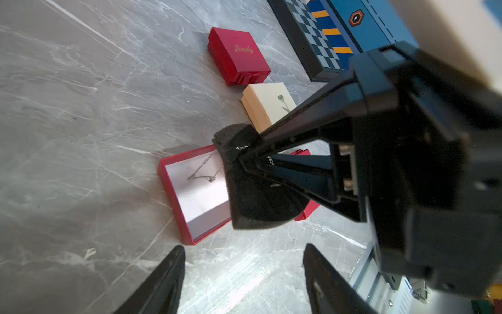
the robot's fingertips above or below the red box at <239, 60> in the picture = Below
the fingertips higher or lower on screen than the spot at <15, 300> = Higher
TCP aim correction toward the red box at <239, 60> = Left: 0.9 cm / up: 8.6 cm
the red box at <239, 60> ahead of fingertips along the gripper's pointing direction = 25.2 cm
